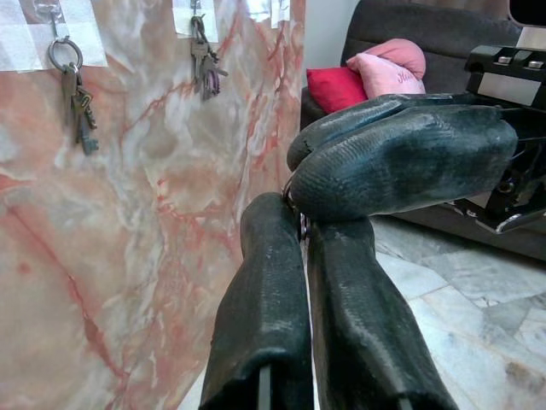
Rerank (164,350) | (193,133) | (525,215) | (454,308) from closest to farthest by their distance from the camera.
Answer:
(525,215), (193,133), (164,350), (454,308)

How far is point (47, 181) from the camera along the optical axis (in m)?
0.310

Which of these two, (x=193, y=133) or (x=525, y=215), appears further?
(x=193, y=133)

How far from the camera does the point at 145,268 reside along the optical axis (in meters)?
0.468

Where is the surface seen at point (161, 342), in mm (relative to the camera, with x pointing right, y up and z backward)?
(-180, -219, -545)

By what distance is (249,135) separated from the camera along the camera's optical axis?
0.670m

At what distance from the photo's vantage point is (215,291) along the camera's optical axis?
0.683 metres

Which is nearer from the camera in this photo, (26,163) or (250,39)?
(26,163)

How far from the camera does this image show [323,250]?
0.251ft

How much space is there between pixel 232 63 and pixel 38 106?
1.076 feet

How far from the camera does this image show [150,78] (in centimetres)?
39.7

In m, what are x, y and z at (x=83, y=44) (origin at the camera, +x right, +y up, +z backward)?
(-0.175, 0.145, -0.312)

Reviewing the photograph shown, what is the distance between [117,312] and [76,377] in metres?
0.081

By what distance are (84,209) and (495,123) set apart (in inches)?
14.44

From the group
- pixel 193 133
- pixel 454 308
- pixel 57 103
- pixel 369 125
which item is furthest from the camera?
pixel 454 308

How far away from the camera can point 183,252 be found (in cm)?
54.8

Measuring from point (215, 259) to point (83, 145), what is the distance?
365 mm

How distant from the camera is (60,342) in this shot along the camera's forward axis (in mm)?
366

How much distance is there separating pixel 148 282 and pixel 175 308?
0.338 ft

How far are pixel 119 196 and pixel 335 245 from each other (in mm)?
373

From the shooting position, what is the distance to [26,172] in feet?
0.957

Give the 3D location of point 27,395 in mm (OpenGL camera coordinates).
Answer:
(-249, -193, -346)

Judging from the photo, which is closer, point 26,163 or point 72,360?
point 26,163
